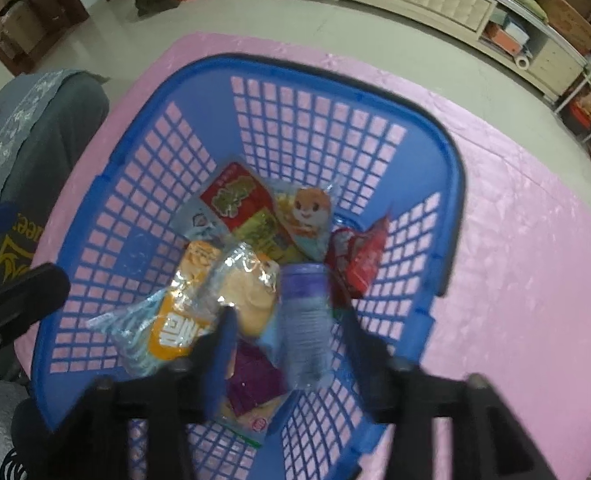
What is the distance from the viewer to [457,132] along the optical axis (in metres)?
0.257

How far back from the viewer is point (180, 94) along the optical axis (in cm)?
13.4

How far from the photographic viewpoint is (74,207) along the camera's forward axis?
9.53 inches

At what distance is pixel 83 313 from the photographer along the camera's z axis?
12.2cm

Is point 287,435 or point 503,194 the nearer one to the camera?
point 287,435

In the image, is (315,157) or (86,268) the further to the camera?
(315,157)

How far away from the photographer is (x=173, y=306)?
151 millimetres

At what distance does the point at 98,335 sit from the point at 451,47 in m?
1.478

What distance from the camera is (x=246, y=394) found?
159 mm

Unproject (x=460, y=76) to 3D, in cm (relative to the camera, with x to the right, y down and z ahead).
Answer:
(68.9, -67.9, 81.4)

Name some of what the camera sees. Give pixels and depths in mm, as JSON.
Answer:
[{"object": "blue basket", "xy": [442, 190], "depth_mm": 114}, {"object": "blurred purple gum pack", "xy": [303, 319], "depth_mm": 151}]

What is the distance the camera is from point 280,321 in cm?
15.6

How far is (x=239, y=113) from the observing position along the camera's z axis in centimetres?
16.6

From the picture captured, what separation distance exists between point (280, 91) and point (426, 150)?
8.6 cm

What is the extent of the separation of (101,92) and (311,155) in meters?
0.575

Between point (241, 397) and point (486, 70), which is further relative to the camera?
point (486, 70)

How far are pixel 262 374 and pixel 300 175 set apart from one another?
14.7 cm

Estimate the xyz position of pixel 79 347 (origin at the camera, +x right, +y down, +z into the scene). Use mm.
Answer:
(-140, 70, 123)
